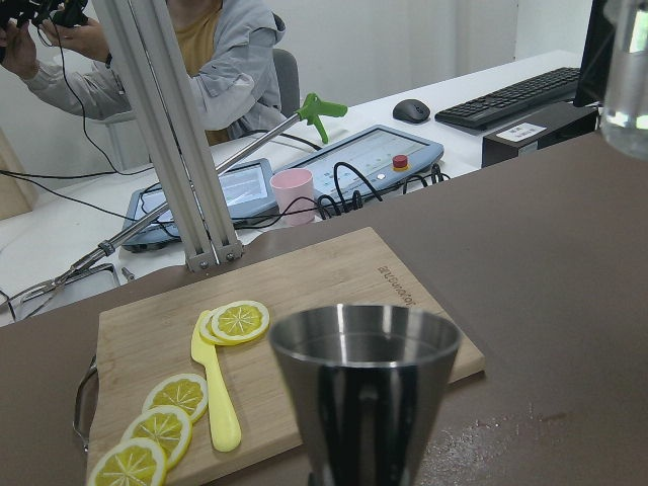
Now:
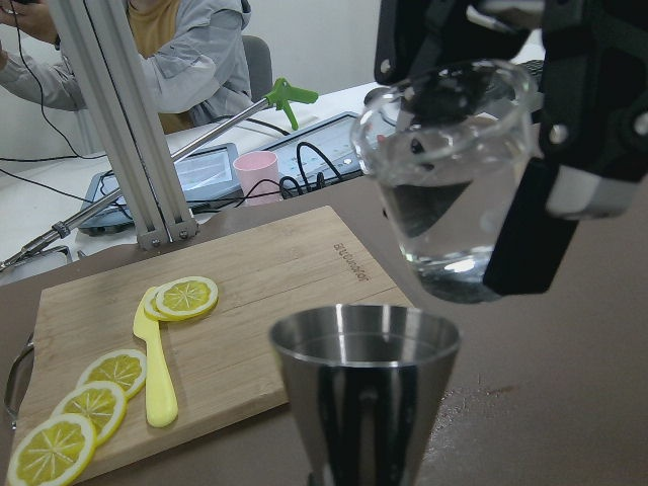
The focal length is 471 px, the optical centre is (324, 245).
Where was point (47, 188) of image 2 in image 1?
[87, 205]
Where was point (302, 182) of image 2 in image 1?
[337, 199]
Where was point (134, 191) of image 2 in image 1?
[183, 212]
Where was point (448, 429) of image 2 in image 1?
[503, 456]
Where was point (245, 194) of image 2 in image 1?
[281, 211]
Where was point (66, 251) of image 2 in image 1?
[112, 269]
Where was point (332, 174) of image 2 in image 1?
[367, 190]
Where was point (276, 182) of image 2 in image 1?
[312, 200]
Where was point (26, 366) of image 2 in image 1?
[90, 388]
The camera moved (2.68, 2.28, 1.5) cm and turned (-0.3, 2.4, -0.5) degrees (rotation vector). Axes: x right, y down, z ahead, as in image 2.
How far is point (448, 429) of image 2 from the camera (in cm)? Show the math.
Match in image 1: (503, 456)
Lens distortion: small
Without the rotation = (503, 456) rotated by (0.3, -2.4, 0.5) degrees = (479, 451)
Parallax in x = 479 - 448 = 31 px
Pixels from centre = 479 - 324 = 155 px
Depth = (focal length * move right - pixels from centre * move ahead) / parallax = (471 * 2.68 - 155 * 1.5) / 31 = (1262.28 - 232.5) / 31 = 1029.78 / 31 = 33.2 cm
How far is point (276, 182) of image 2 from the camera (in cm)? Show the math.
Match in image 1: (312, 200)
Lens distortion: small
Without the rotation = (312, 200) rotated by (0.3, -2.4, 0.5) degrees = (293, 197)
Parallax in x = 293 - 276 = 17 px
Pixels from centre = 293 - 324 = -31 px
Depth = (focal length * move right - pixels from centre * move ahead) / parallax = (471 * 2.68 - (-31) * 1.5) / 17 = (1262.28 - (-46.5)) / 17 = 1308.78 / 17 = 77.0 cm
